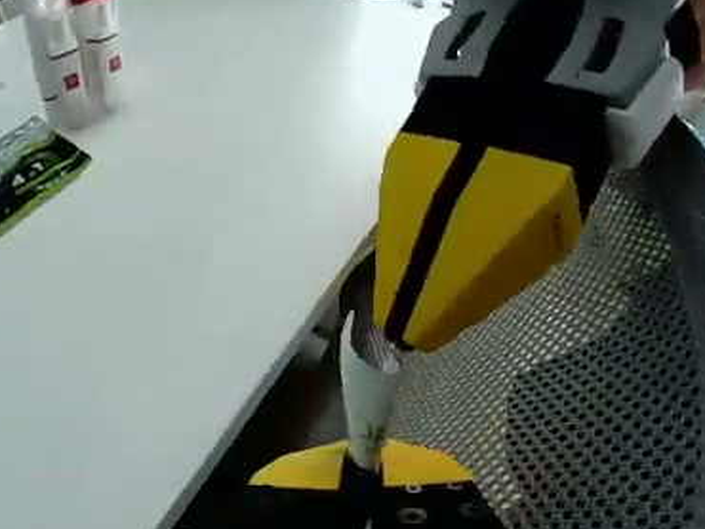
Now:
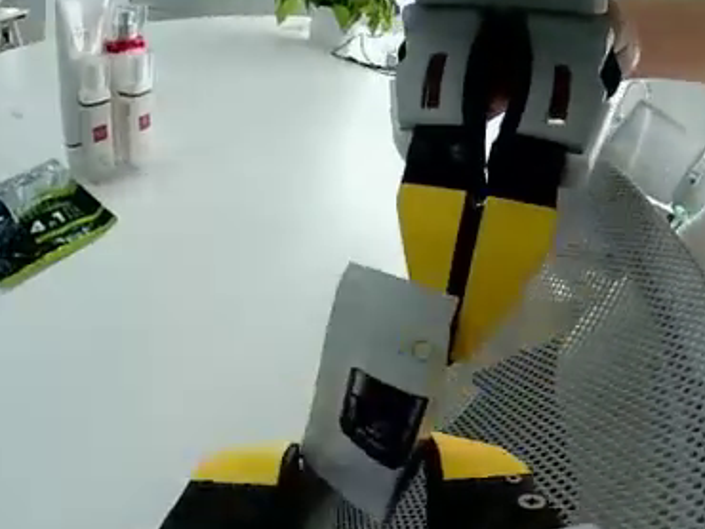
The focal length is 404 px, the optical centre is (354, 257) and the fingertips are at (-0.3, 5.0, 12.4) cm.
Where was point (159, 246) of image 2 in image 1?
[138, 180]
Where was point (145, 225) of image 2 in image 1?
[123, 161]
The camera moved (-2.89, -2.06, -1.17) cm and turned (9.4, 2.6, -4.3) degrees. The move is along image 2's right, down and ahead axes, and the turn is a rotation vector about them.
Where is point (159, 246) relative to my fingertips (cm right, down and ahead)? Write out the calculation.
Same point in image 1: (138, 180)
Lens distortion: too large to triangulate
Estimated depth ≈ 28.4 cm
Right of the camera ≈ -15.0 cm
Down from the camera ≈ -0.9 cm
Offset = (right, down, depth) − fingertips = (-15.0, -0.9, 28.4) − (-0.3, 5.0, 12.4) = (-14.7, -5.9, 16.0) cm
Between the fingers? no
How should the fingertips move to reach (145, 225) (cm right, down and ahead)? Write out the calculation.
Same point in image 1: (123, 161)
Lens distortion: too large to triangulate
Estimated depth ≈ 29.7 cm
Right of the camera ≈ -17.0 cm
Down from the camera ≈ -2.6 cm
Offset = (right, down, depth) − fingertips = (-17.0, -2.6, 29.7) − (-0.3, 5.0, 12.4) = (-16.7, -7.6, 17.3) cm
Between the fingers? no
